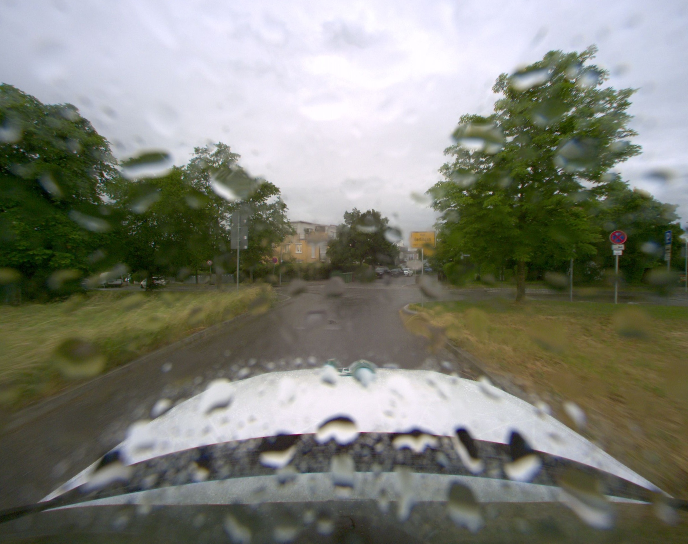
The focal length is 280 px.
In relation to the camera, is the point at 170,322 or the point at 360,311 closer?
the point at 170,322

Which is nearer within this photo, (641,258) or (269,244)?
(269,244)

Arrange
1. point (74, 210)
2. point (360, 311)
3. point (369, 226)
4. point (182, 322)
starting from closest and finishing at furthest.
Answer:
point (182, 322) → point (360, 311) → point (74, 210) → point (369, 226)

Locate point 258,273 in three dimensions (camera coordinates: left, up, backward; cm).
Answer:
(1121, -17, -3680)

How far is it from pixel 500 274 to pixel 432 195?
19.5 m

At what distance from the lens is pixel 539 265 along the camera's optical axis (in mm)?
26195

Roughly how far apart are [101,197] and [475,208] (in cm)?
1923

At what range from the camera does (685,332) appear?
612 cm

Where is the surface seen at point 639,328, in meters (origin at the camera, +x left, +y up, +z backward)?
(-6.93, -1.29, -6.61)

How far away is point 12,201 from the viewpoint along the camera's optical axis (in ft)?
42.4

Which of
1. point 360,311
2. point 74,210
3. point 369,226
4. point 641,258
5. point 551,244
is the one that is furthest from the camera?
point 369,226

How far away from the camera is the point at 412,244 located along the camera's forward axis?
11.0 m

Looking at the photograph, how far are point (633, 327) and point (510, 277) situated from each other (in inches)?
868

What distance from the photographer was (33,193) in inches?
527

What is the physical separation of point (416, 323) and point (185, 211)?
61.6 feet

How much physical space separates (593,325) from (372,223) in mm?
28666

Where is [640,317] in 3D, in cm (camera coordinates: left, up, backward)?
(-819, -123, -777)

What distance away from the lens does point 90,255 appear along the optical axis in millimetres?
14843

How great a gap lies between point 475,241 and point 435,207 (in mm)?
2830

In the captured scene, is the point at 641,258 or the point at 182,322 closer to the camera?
the point at 182,322

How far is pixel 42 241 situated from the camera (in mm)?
13009

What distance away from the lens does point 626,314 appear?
846cm

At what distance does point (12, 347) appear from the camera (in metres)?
3.17
